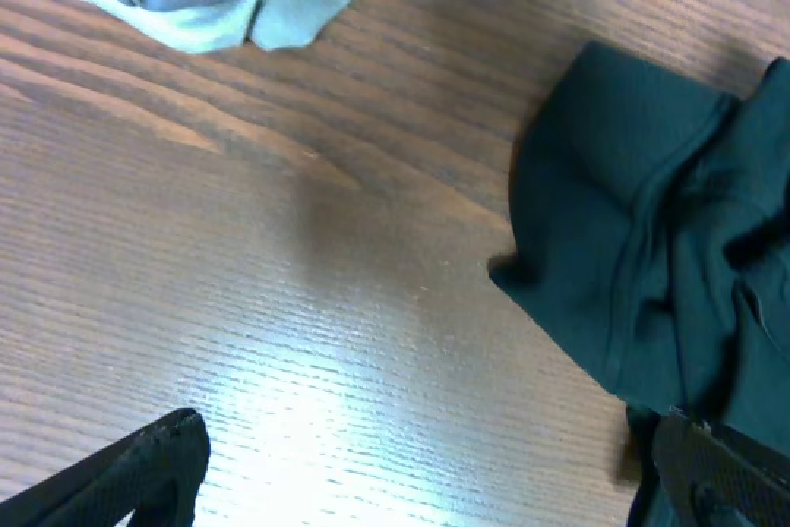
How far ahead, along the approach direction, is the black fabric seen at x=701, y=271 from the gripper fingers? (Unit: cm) Around 13 centimeters.
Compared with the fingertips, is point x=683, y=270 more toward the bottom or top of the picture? Top.
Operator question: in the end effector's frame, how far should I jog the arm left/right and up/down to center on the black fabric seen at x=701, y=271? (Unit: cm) Right 13 centimeters, down 3 centimeters.
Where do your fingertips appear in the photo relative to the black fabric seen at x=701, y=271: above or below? Below.
